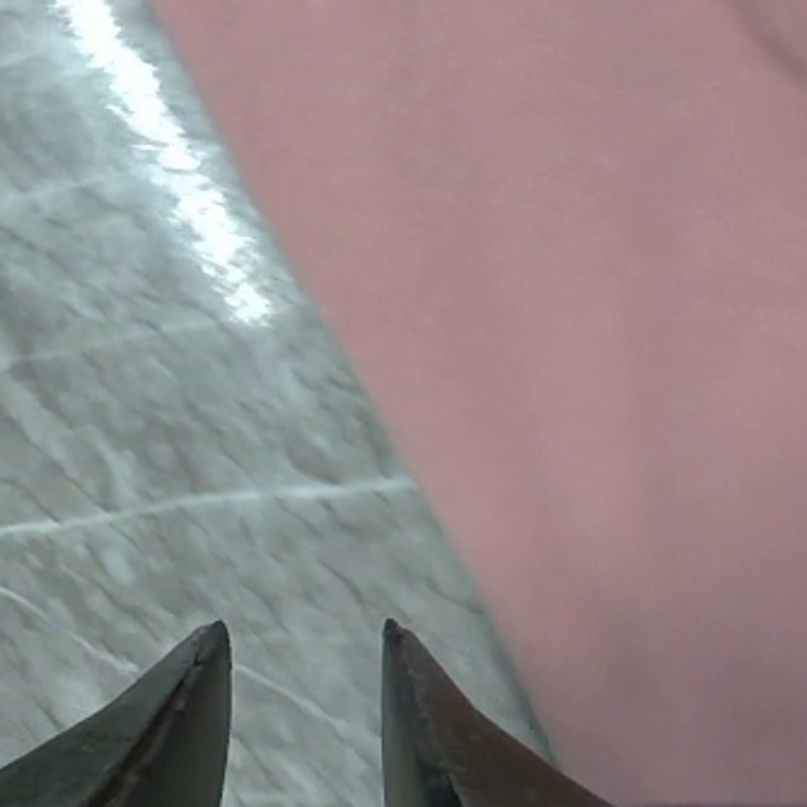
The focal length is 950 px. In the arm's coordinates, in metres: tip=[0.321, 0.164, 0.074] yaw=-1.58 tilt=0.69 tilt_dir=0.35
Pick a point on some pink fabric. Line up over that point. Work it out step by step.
Pink fabric: at (624, 233)
Going straight down, the gripper lands at: (395, 551)
Gap right in the image ≈ 0.044 m
Gap up in the image ≈ 0.065 m
Image right, in the arm's axes = (cos(yaw), sin(yaw)) = (cos(-1.58), sin(-1.58)) = (-0.009, -1.000)
Image up, in the arm's axes = (-sin(yaw), cos(yaw)) = (1.000, -0.009)
Move = gap right · image right + gap up · image up = 0.044 · (-0.009, -1.000) + 0.065 · (1.000, -0.009) = (0.065, -0.045) m
New position = tip + move = (0.321, 0.164) + (0.065, -0.045) = (0.386, 0.119) m
Distance to move = √(0.065² + (-0.045)²) = 0.079 m
Lined up before the move (within 0.02 m)? 0.079 ≥ 0.02, so no
